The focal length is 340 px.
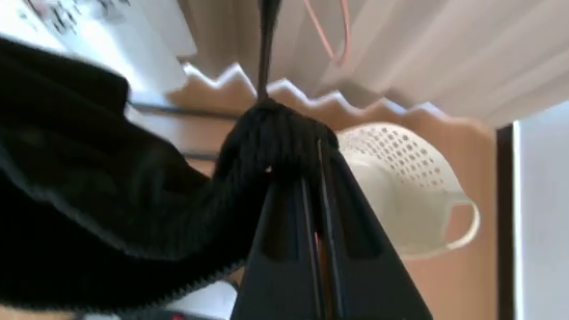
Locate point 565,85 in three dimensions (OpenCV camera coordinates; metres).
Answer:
(0.844, -0.223, 1.020)

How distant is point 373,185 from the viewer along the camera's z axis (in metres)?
1.29

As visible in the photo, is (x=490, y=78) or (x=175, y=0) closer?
(x=175, y=0)

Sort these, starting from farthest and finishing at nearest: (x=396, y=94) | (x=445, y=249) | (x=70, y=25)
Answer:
1. (x=396, y=94)
2. (x=445, y=249)
3. (x=70, y=25)

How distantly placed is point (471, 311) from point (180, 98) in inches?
54.18

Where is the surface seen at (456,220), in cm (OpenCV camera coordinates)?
(53.4, 18.9, 104.9)

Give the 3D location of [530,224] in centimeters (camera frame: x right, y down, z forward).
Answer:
(86.8, 23.0, 118.9)

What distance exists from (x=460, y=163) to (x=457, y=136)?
0.12 m

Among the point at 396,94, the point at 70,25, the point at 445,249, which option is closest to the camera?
the point at 70,25

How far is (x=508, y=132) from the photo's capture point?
136.2 cm

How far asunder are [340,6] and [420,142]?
1.601 ft

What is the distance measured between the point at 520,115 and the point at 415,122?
0.37m

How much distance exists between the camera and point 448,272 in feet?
4.22

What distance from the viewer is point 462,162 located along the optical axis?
1.40 meters

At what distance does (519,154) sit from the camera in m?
1.29

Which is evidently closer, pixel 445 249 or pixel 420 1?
pixel 420 1

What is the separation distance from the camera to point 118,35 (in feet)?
2.21

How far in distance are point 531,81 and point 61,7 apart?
1.21 meters

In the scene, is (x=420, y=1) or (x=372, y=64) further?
(x=372, y=64)

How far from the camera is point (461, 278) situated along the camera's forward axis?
1.29 meters

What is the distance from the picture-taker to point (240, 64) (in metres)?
1.30

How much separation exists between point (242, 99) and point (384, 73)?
0.55 metres

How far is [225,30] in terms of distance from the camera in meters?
1.04
